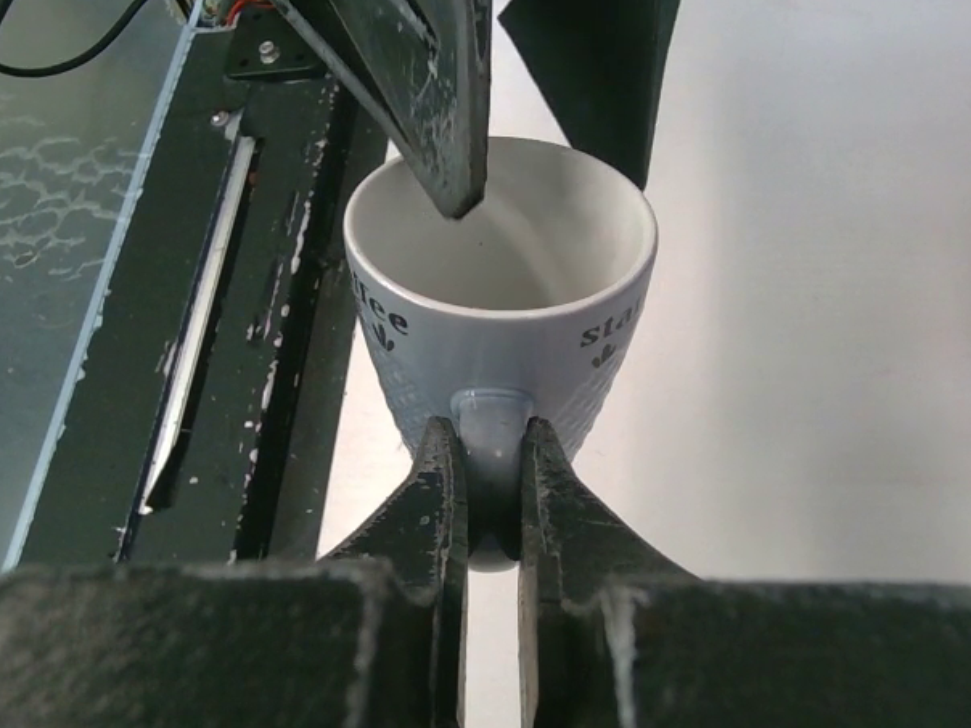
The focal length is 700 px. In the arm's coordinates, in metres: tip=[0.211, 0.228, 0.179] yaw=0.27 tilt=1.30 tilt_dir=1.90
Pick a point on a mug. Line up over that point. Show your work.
Mug: pixel (499, 294)
Where the gripper would land: (585, 543)
Gap right in the picture ≈ -0.006 m
Gap up in the picture ≈ 0.045 m
Picture right, in the arm's axes = (cos(yaw), sin(yaw)) = (cos(0.27), sin(0.27)) = (0.964, 0.267)
Picture up, in the arm's axes = (-sin(yaw), cos(yaw)) = (-0.267, 0.964)
Move = gap right · picture right + gap up · picture up = -0.006 · (0.964, 0.267) + 0.045 · (-0.267, 0.964) = (-0.018, 0.042) m
New position = tip + move = (0.211, 0.228) + (-0.018, 0.042) = (0.193, 0.270) m
Distance to move = √((-0.018)² + 0.042²) = 0.046 m
Lined up already (within 0.02 m)? 0.046 ≥ 0.02, so no
